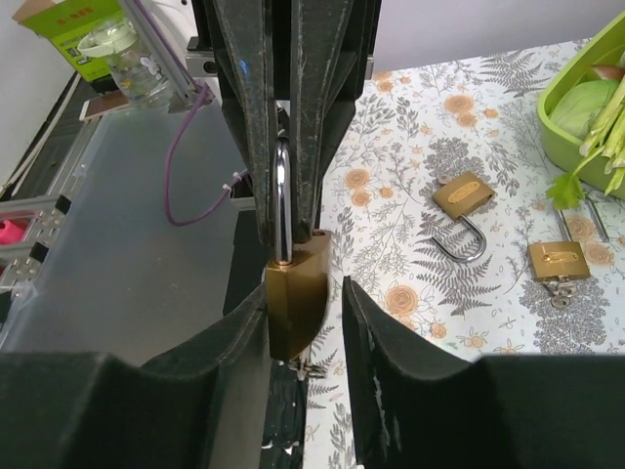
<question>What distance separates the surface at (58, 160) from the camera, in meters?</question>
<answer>about 2.26 m</answer>
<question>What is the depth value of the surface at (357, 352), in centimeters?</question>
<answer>about 9 cm</answer>
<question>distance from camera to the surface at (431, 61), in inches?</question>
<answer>about 30 in</answer>
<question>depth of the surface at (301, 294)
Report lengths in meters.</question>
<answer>about 0.11 m</answer>
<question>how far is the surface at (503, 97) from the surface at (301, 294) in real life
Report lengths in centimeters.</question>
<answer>about 65 cm</answer>
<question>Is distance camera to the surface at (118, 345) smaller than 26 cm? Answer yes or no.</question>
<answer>no</answer>
